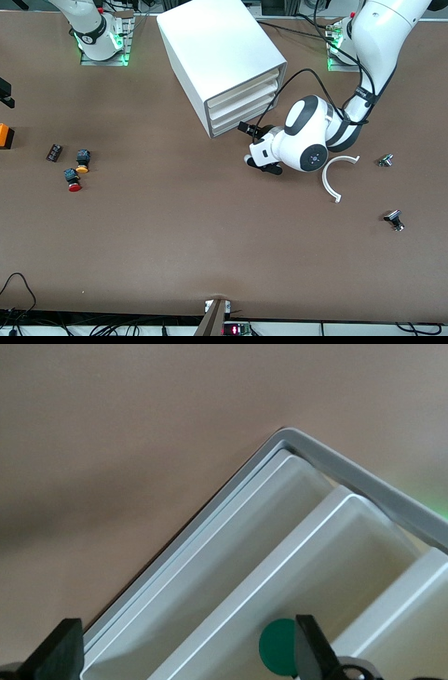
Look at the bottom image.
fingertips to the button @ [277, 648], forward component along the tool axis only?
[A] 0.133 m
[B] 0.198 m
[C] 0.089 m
C
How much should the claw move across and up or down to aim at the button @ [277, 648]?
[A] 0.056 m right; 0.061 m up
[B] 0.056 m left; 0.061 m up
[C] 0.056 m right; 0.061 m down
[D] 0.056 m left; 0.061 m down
C
